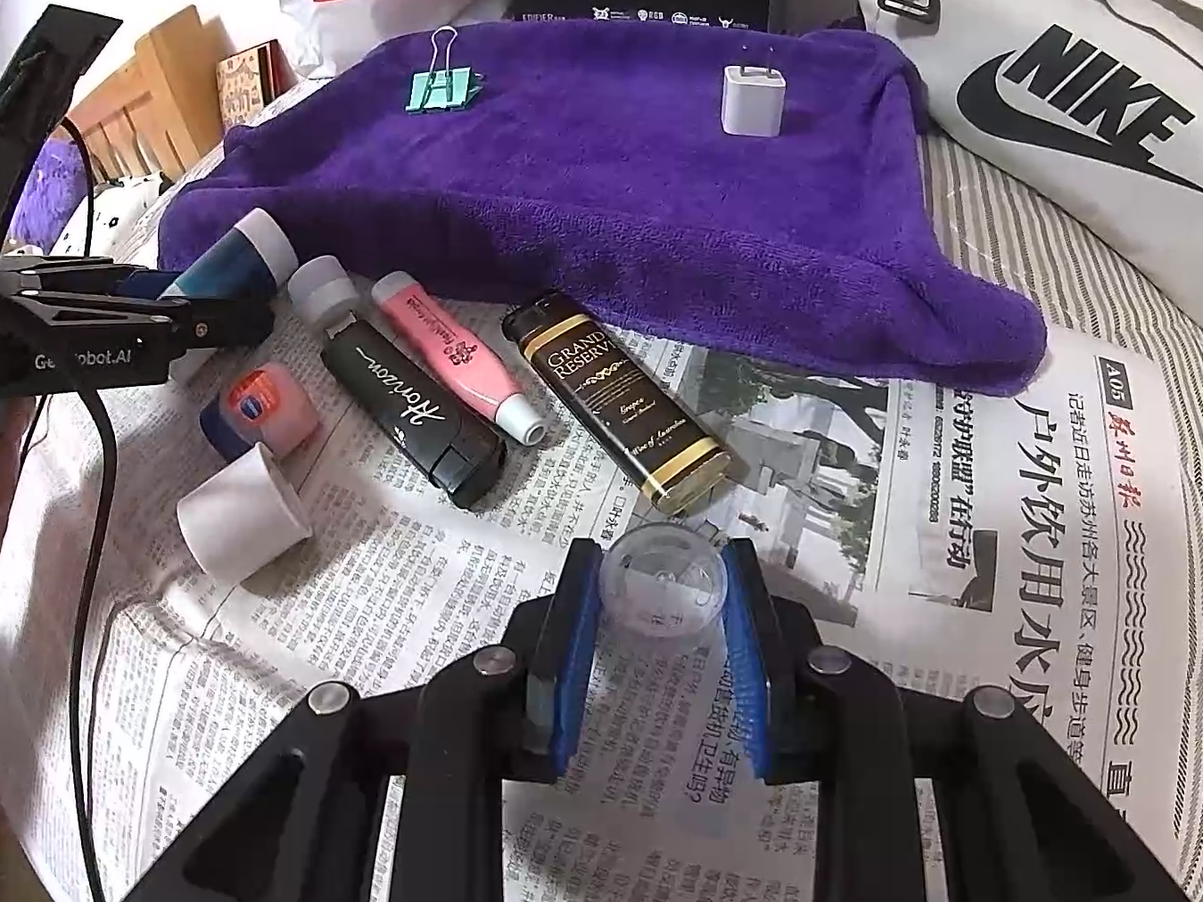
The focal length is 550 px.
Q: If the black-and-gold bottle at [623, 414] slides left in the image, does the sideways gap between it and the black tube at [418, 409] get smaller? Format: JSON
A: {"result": "yes"}
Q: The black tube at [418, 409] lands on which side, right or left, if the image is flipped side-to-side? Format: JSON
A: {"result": "right"}
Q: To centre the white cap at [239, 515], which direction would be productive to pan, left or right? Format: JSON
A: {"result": "left"}
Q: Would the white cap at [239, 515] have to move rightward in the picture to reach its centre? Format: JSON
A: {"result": "yes"}
